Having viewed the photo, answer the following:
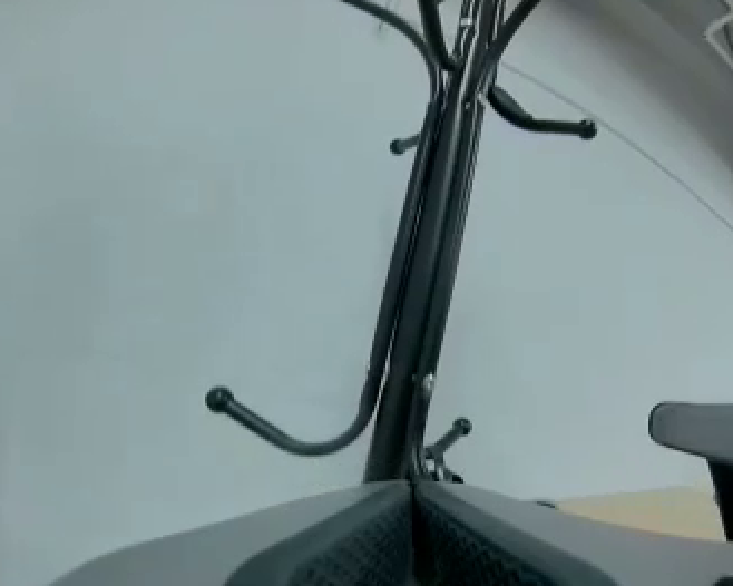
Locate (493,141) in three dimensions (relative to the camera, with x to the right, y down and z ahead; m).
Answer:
(0.406, -0.511, 1.022)

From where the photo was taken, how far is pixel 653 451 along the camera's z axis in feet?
3.461

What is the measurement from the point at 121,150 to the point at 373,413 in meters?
0.936

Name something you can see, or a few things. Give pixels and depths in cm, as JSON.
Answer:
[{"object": "coat rack", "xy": [448, 197], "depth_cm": 25.7}]

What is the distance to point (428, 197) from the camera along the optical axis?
10.29 inches

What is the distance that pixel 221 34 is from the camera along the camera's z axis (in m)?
0.857

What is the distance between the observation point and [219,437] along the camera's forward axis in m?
0.710

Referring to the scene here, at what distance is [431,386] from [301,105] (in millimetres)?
891

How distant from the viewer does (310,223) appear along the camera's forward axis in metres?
0.826

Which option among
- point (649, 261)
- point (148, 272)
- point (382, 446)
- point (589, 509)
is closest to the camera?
point (382, 446)

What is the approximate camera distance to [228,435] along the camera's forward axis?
0.714m

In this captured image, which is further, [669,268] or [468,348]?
[669,268]

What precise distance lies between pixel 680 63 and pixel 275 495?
3589 mm

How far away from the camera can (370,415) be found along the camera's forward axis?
0.803ft

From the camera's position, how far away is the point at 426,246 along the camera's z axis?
0.251 meters

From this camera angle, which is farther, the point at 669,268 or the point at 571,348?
the point at 669,268

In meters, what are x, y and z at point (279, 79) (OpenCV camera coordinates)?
(-0.253, -0.594, 0.869)

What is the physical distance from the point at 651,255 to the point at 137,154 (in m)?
1.896
